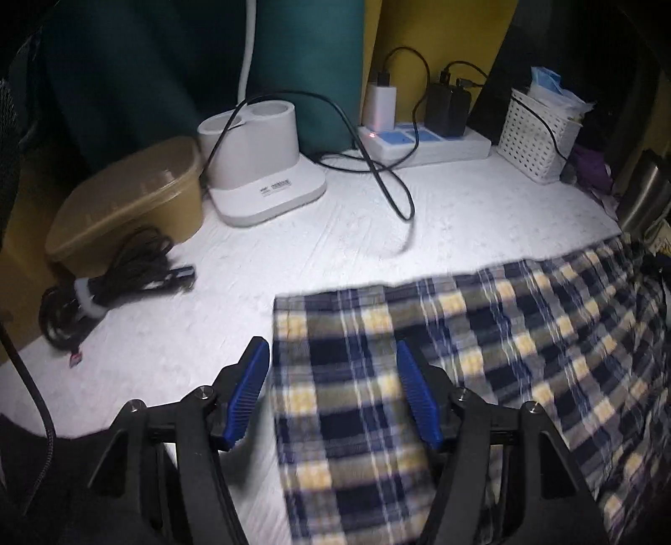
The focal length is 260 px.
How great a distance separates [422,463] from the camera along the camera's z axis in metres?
0.093

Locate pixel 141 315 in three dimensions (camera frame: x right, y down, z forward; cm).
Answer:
(-13.5, 2.7, 14.0)

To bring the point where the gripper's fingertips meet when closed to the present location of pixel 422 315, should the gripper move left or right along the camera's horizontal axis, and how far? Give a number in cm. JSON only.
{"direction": "right", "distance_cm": 5.0}

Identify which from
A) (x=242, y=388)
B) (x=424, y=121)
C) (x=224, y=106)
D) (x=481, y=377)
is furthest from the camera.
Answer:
(x=424, y=121)

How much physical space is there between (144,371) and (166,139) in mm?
210

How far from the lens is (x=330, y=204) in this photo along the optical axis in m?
0.214

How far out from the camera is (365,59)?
0.568 ft

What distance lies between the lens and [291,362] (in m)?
0.124

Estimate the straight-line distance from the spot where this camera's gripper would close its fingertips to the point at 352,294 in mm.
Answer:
32

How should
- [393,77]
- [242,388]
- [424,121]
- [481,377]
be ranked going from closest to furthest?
[242,388] < [481,377] < [393,77] < [424,121]

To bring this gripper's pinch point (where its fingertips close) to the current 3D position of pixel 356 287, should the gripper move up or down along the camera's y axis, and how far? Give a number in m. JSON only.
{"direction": "up", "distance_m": 0.029}

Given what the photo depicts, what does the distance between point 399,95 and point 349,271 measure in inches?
9.23

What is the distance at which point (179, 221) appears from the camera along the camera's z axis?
0.166 meters

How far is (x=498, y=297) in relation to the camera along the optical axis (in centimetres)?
14.2

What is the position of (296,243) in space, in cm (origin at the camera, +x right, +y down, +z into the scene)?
(-2.7, -2.5, 18.6)

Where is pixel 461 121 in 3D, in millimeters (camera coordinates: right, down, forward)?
(158, -194, 246)

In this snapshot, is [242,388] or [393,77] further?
[393,77]

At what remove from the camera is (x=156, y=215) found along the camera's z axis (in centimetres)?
14.6

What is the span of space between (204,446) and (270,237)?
15.7cm

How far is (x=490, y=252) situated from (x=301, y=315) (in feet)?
0.529

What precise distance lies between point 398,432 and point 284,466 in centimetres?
5.7

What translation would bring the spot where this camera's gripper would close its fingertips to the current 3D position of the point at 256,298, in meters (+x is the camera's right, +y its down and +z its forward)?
(-0.048, -0.021, 0.025)

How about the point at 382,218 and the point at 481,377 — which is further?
the point at 382,218

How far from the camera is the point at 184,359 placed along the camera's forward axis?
5.01 inches

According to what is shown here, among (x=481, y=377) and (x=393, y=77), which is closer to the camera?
(x=481, y=377)

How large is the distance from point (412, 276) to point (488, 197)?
0.156 metres

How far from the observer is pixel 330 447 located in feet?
0.325
